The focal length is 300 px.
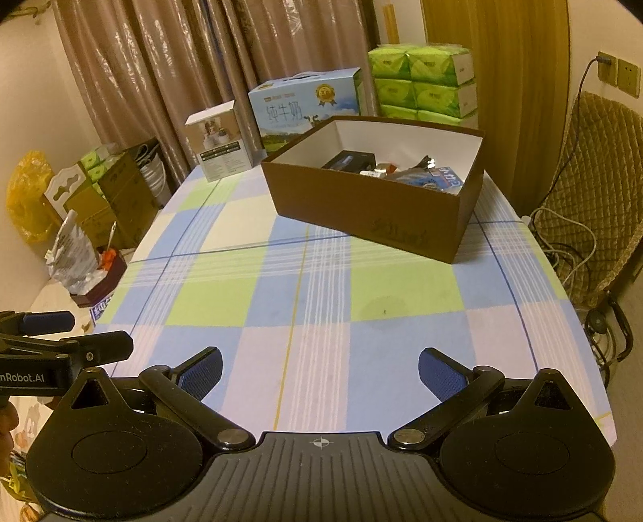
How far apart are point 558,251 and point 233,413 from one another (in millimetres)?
956

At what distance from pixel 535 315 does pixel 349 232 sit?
31.4 centimetres

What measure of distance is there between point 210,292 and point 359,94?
1.797ft

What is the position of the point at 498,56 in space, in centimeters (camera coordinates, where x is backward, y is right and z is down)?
(-55.4, 49.4, -62.0)

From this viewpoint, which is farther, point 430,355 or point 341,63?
point 341,63

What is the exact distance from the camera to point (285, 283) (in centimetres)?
44.8

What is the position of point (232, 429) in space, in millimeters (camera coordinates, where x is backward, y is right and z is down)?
(-60, -20, 34)

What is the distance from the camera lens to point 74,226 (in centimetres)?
94.1

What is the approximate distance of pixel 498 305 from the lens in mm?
339

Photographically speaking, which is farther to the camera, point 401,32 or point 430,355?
point 401,32

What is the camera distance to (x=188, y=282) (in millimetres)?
495

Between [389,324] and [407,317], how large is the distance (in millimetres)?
25

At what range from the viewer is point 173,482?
0.129 feet

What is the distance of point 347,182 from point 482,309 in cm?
25.2

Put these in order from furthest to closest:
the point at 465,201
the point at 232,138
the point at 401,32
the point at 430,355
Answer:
the point at 401,32
the point at 232,138
the point at 465,201
the point at 430,355

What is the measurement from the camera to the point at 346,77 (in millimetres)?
564

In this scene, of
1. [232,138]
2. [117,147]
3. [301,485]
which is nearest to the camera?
[301,485]

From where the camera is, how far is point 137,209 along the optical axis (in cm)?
127.8

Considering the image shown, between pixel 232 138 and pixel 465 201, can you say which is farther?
pixel 232 138

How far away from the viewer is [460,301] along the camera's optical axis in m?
0.359

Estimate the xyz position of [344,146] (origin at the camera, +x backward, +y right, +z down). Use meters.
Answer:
(-0.655, 0.055, -0.308)

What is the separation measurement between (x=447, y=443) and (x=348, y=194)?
1.335 ft

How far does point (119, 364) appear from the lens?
0.389m
